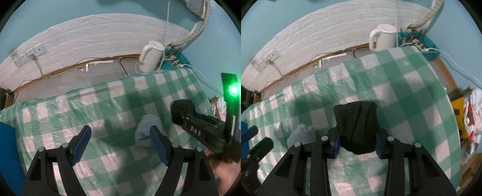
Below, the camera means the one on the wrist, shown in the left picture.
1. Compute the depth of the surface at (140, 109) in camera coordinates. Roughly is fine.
That's 0.20 m.
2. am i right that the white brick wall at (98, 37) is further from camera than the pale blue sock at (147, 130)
yes
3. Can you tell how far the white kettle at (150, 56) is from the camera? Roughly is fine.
Its depth is about 0.58 m.
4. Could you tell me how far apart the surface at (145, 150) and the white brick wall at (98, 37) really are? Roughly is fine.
Around 0.68 m, point to point.
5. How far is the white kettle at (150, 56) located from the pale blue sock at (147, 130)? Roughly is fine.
approx 0.60 m
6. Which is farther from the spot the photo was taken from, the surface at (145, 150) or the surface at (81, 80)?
The more distant is the surface at (81, 80).
